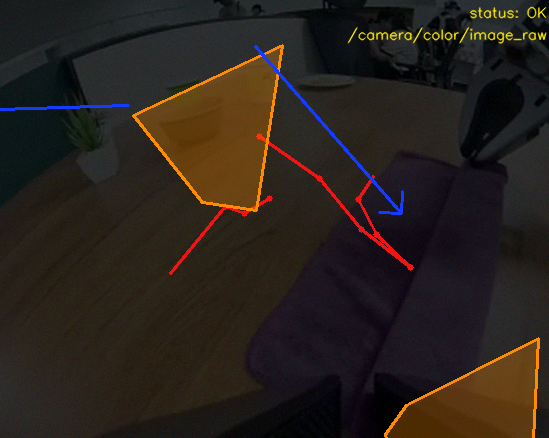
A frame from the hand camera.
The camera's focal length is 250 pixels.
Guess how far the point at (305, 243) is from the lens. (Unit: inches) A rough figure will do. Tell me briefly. About 8 inches from the camera.
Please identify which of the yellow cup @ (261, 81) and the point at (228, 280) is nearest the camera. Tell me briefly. Looks like the point at (228, 280).
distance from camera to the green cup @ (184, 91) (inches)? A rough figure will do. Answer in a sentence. The green cup @ (184, 91) sits about 20 inches away.
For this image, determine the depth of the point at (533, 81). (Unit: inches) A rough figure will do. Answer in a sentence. It's about 6 inches away.
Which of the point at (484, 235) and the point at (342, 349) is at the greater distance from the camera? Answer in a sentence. It would be the point at (484, 235).
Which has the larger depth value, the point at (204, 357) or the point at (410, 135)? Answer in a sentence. It would be the point at (410, 135).
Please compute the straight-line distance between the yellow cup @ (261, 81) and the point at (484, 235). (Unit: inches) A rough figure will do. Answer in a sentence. It comes to 20 inches.
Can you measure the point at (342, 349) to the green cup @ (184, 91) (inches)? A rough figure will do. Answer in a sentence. I get 21 inches.
